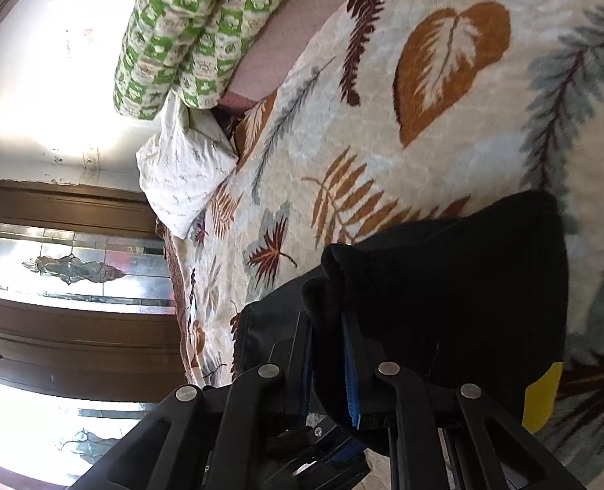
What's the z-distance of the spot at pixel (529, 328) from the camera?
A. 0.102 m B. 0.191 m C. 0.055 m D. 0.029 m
A.

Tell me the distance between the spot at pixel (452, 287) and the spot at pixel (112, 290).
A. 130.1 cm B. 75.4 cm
A.

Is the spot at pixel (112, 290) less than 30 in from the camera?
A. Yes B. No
B.

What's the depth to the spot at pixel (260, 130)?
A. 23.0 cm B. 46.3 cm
B.

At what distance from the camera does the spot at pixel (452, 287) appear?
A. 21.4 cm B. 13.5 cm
B.

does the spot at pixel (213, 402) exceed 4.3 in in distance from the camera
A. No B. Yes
A.

